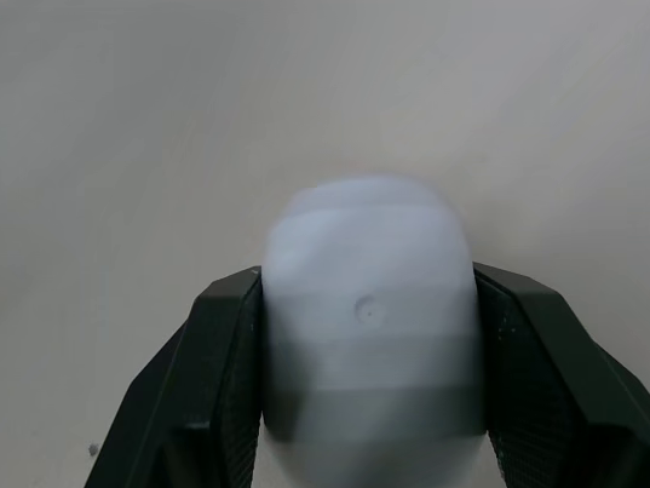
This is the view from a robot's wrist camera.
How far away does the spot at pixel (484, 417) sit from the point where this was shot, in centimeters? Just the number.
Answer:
7.7
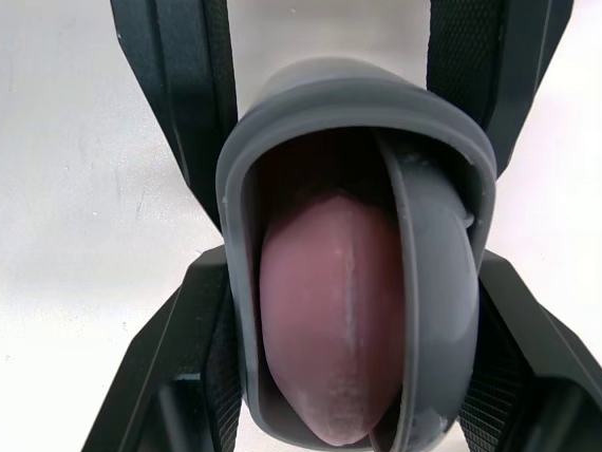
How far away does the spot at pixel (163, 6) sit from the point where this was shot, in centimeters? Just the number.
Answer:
6.1
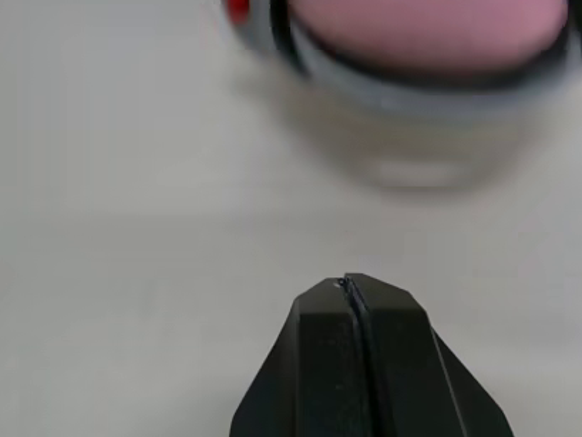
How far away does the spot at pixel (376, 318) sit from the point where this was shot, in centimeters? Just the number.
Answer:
7.1
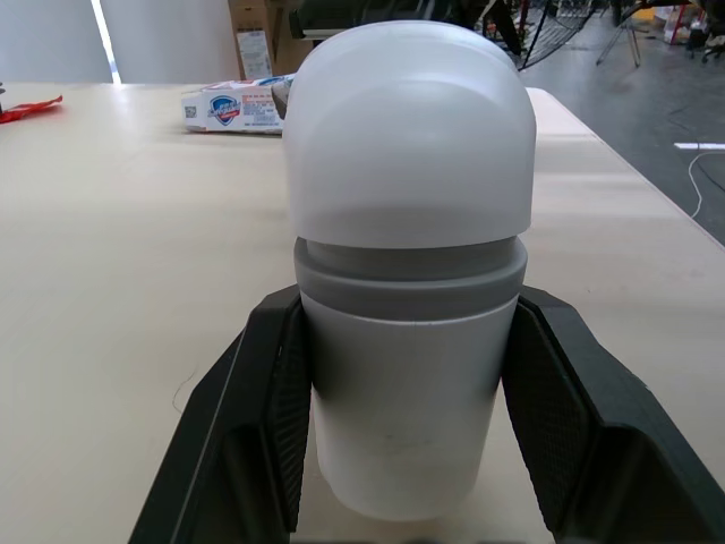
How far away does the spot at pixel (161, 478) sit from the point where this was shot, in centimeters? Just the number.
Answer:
5.7
